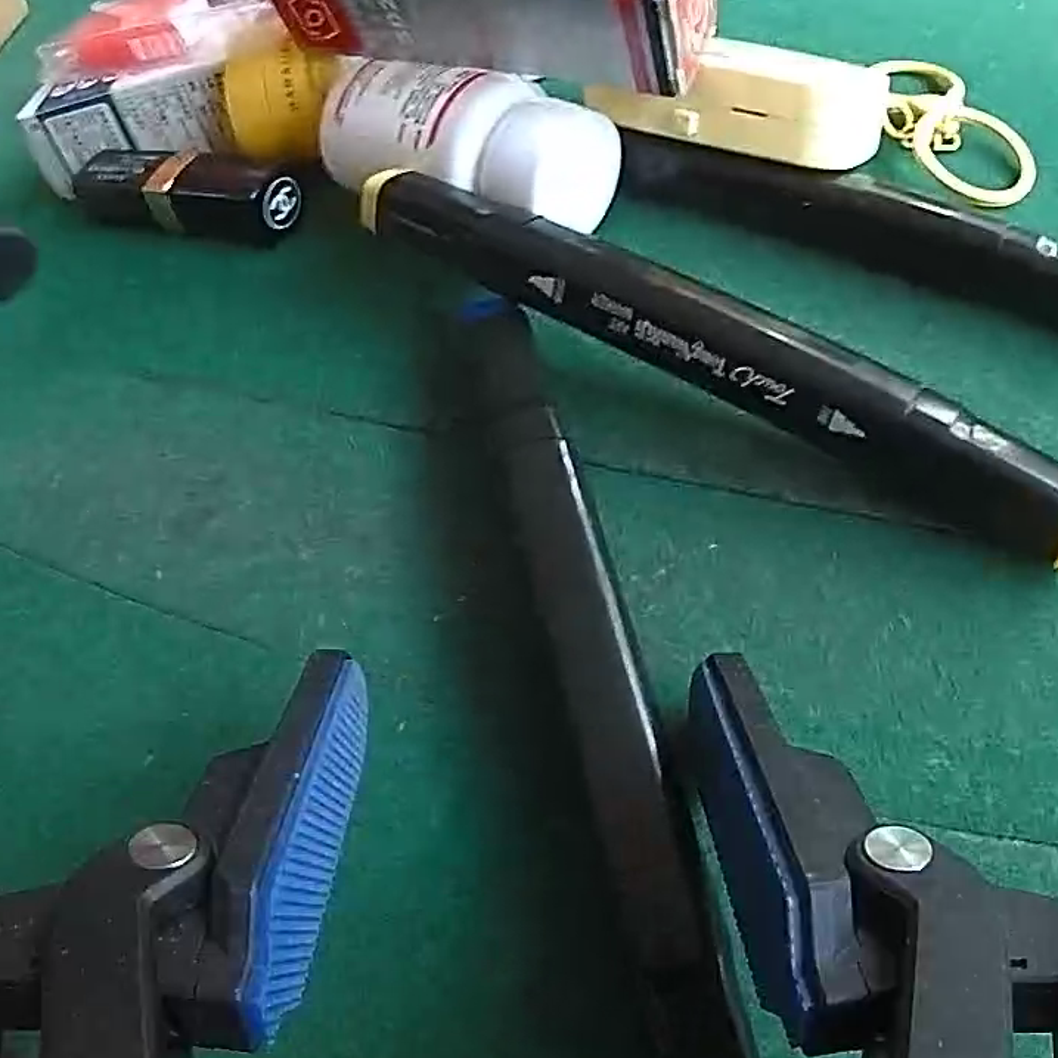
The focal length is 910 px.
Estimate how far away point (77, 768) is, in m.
0.139
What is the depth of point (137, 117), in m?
0.219
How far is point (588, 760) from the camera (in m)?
0.113
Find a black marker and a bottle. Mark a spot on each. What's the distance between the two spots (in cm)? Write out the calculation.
Black marker: pixel (832, 397), depth ≈ 13.5 cm
Bottle: pixel (480, 132), depth ≈ 17.0 cm
Difference in the image plane ≈ 7.8 cm
Depth difference = 17.0 − 13.5 = 3.5 cm
Total distance = √(difference in the image plane² + depth difference²) = √(7.8² + 3.5²) = 8.5 cm
